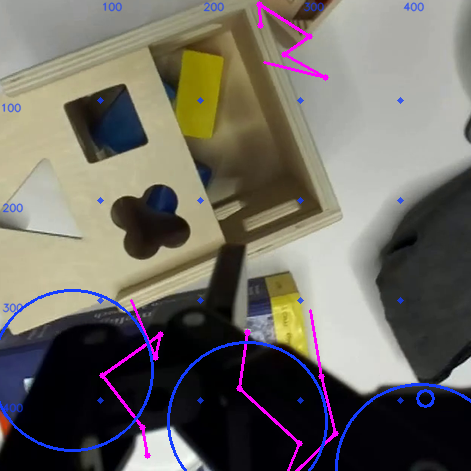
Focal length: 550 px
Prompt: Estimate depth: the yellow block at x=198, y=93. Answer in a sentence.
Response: Measured from the camera, the yellow block at x=198, y=93 is 392 mm away.

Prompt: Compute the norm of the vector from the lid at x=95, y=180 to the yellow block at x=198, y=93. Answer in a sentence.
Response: The 3D distance between the lid at x=95, y=180 and the yellow block at x=198, y=93 comes to 115 mm.

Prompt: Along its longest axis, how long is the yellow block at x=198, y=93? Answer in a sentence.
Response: At its longest, the yellow block at x=198, y=93 measures roughly 60 mm.

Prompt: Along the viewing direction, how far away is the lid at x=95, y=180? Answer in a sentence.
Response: The estimated depth of the lid at x=95, y=180 from the camera is 308 mm.

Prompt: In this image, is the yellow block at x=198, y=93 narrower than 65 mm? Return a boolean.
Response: true

